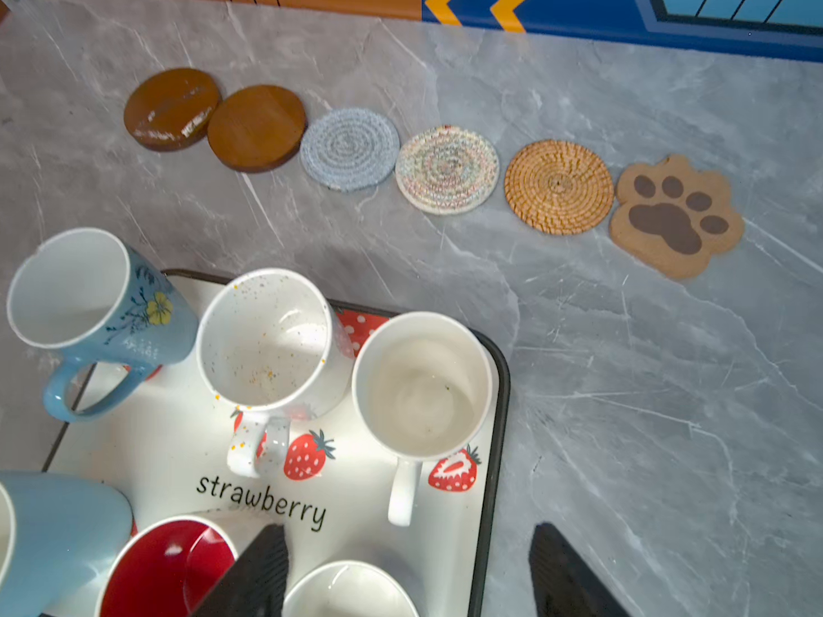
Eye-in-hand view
> How much do the fingers need to go left or right to get in line with the white strawberry-printed tray @ <167, 445>? [inches]
Left by 8.0 in.
> Tool tip moves 3.1 in along its heading. Still short of the white strawberry-printed tray @ <167, 445> afterwards?
Yes.
